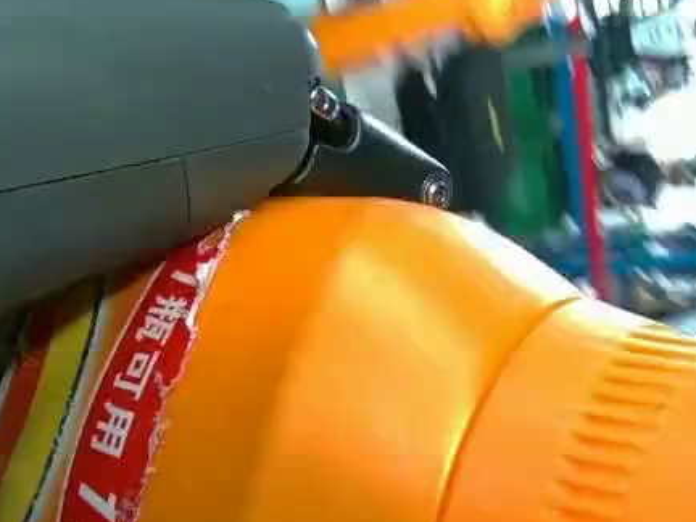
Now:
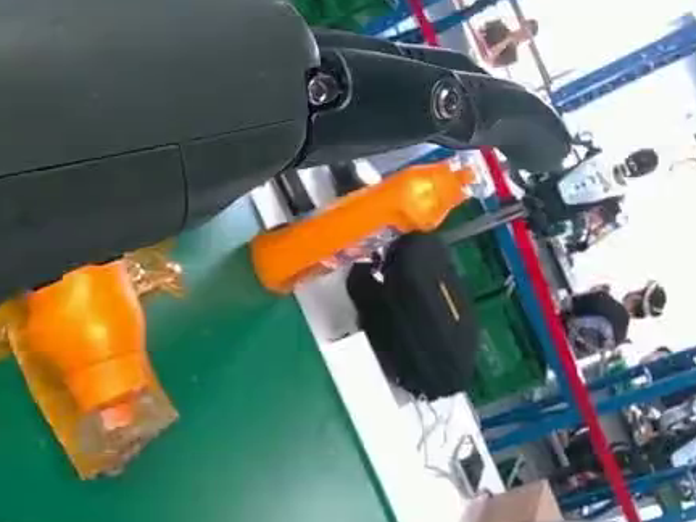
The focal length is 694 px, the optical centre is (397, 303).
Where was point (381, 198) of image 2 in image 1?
[451, 0]
